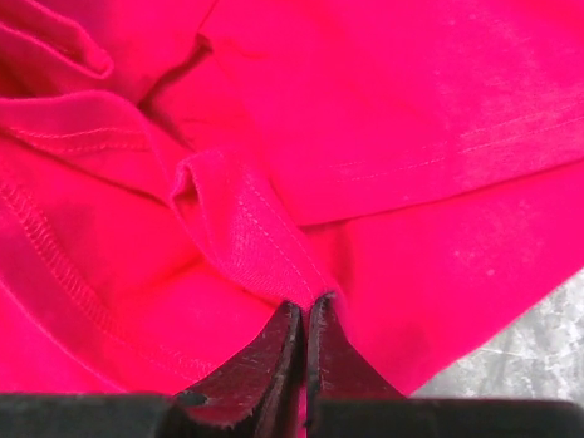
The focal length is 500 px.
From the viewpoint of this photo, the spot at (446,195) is 0.196 meters away.
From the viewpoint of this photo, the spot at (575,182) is 0.191 meters away.
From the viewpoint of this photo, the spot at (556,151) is 0.187 meters away.
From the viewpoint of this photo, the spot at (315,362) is 0.092 meters away.
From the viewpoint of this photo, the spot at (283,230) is 0.147 meters away.
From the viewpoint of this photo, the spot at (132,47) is 0.205 meters away.
